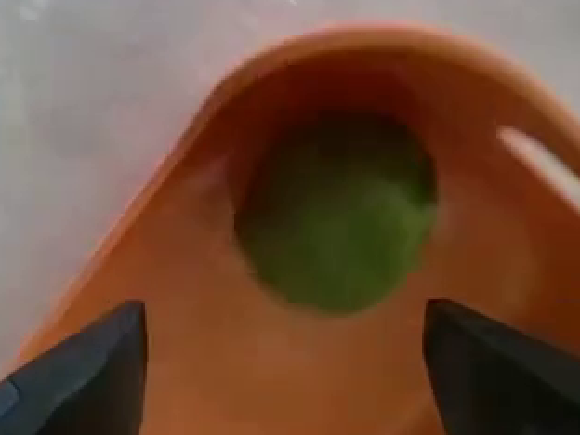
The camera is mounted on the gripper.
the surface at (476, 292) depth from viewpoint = 200 mm
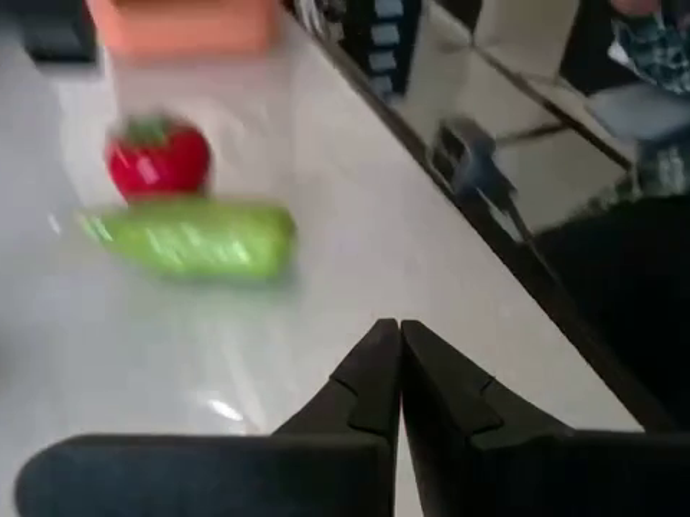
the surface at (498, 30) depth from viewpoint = 2634 mm
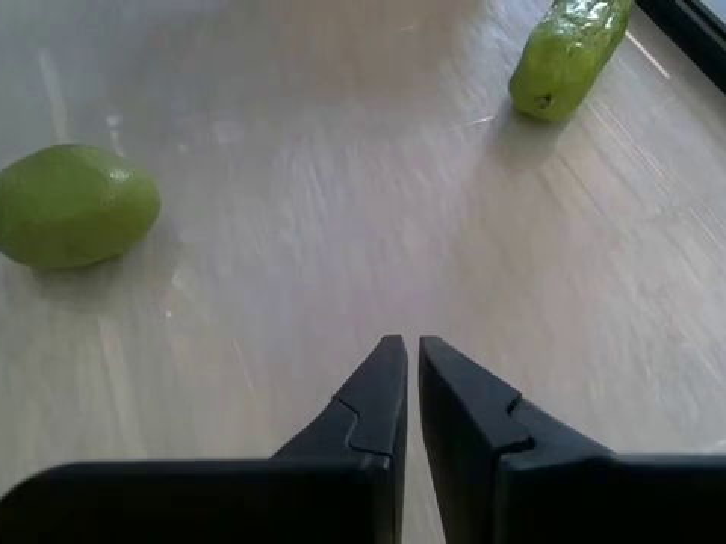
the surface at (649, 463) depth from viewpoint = 35 mm
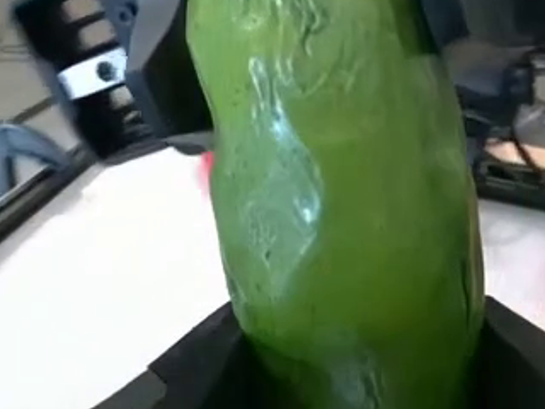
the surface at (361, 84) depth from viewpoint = 71 mm
